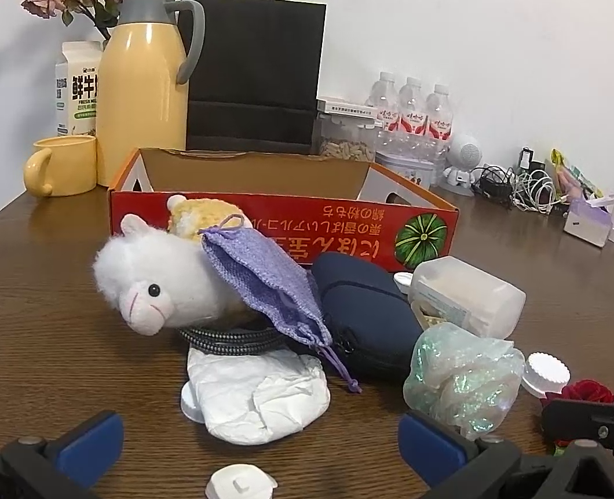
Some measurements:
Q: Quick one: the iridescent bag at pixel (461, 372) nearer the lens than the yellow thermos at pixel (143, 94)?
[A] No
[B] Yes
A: B
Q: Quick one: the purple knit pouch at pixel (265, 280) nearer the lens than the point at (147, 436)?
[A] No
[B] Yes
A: A
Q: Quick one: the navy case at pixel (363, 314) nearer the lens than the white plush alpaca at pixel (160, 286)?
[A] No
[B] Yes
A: A
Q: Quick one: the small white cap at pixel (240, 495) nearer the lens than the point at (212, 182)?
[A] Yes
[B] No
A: A
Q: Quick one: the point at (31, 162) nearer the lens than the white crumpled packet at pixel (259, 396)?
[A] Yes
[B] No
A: B
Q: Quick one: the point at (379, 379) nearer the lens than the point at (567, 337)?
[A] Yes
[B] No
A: A
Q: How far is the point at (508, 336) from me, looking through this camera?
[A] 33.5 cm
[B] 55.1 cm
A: A
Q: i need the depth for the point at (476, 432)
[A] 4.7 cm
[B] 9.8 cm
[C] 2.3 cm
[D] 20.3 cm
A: D
